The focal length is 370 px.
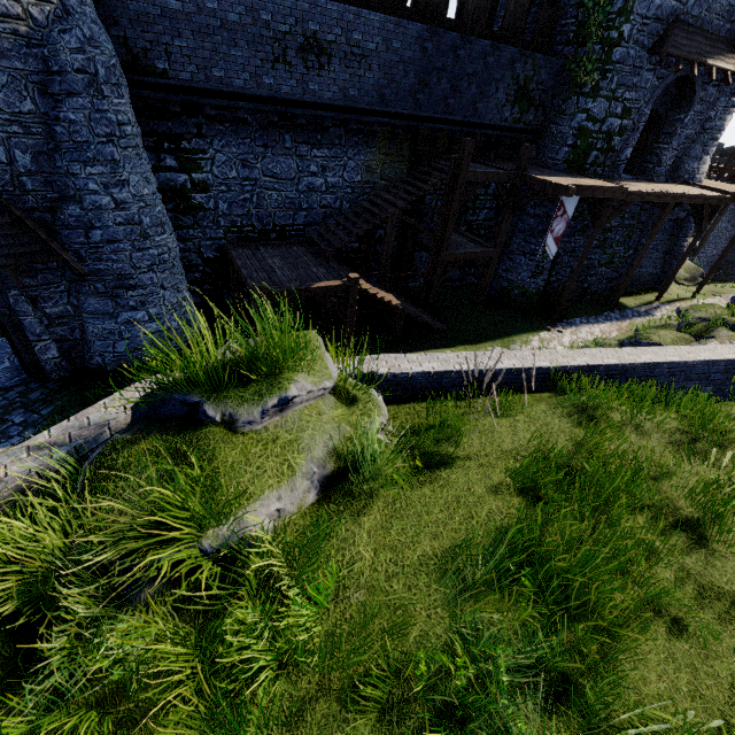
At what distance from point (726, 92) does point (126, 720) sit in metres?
28.6

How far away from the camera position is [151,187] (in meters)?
10.5

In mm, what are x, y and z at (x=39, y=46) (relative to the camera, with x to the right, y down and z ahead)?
(-7256, -7104, 8133)

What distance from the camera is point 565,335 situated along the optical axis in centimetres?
1658

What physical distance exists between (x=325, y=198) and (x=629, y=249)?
1744 cm

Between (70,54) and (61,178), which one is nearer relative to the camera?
(70,54)

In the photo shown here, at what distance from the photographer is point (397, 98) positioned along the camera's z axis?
1375 cm

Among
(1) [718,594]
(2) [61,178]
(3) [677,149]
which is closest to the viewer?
(1) [718,594]

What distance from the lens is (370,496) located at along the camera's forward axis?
3805mm

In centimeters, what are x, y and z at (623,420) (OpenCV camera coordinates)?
(348, 73, 500)

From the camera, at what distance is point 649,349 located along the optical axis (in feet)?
24.2

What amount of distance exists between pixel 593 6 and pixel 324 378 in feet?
66.4

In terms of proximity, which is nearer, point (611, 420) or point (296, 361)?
point (296, 361)

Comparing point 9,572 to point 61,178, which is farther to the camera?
point 61,178

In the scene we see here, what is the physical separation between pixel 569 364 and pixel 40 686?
24.3 feet

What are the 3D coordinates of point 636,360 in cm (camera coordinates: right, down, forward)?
(512, -14, 699)

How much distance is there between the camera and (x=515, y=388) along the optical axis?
6633 millimetres

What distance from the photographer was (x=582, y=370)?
22.0ft

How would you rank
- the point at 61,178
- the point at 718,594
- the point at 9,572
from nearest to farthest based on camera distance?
the point at 9,572 < the point at 718,594 < the point at 61,178

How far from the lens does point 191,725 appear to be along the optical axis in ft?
7.54

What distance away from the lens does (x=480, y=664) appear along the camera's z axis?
8.87 ft

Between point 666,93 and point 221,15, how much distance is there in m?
19.8

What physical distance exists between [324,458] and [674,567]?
3.63 meters
